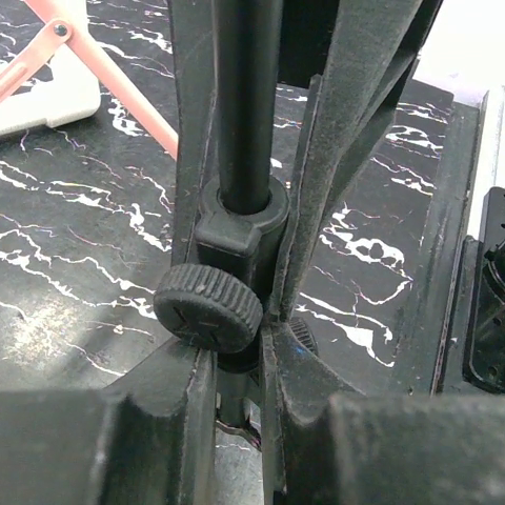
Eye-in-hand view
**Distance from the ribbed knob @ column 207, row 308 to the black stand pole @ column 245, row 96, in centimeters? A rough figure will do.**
I'd say 4cm.

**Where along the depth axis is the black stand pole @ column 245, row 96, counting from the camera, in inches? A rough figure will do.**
It's about 3in away.

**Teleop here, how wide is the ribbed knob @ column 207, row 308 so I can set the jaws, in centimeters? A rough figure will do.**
2cm, roughly.

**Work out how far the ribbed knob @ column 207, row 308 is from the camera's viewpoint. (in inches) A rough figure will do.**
Around 3in.

